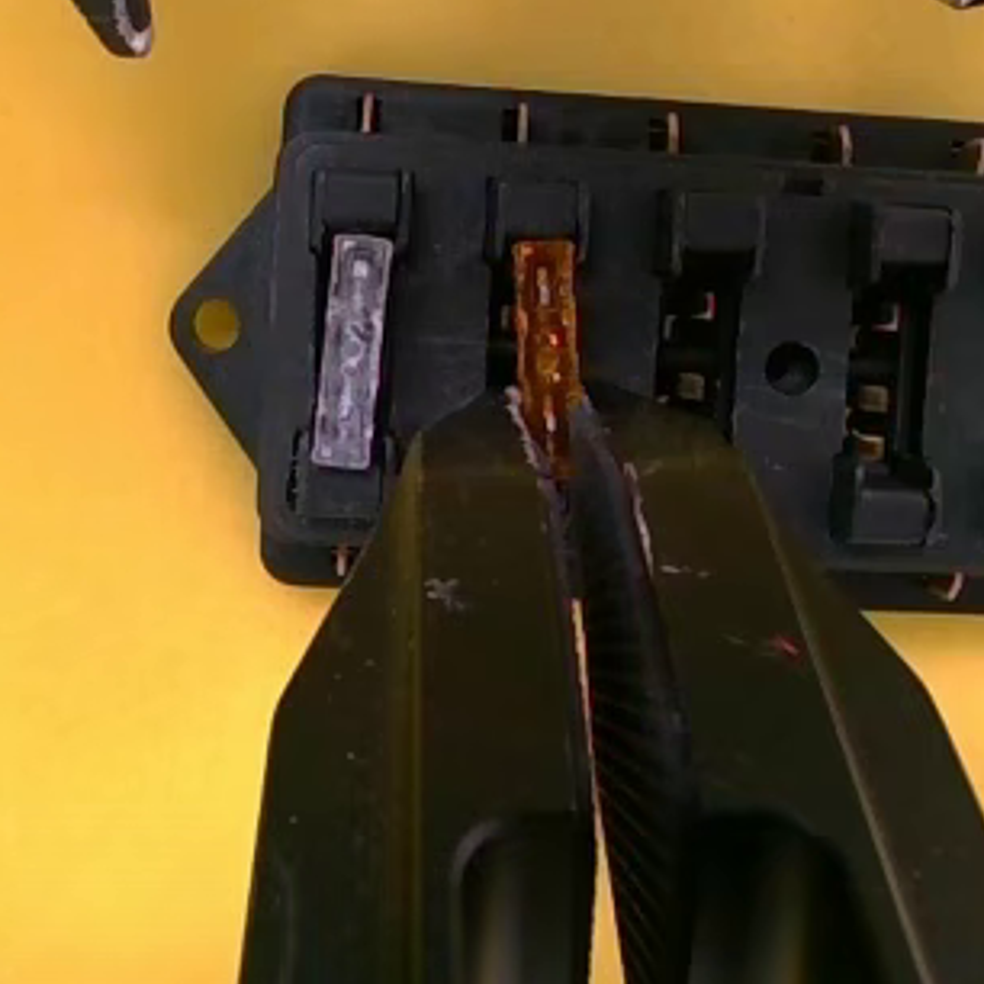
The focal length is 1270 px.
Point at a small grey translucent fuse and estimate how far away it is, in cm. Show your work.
Position in the image: (358, 281)
Edge pixels: (340, 468), (362, 235)
Size in the image = √((362 − 340)² + (468 − 235)²) = 234 px
Physical size ≈ 2.1 cm
Depth = focal length × physical size / size in the image = 1270 × 2.1 / 234 = 11.4 cm
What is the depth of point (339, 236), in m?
0.112
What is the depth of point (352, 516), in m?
0.113
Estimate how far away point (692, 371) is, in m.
0.121
